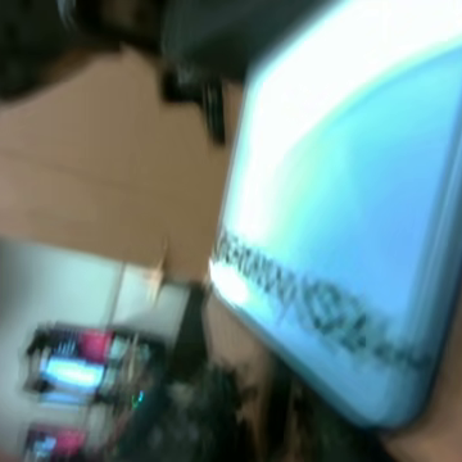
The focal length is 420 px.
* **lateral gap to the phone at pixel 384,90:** 1.6 centimeters right
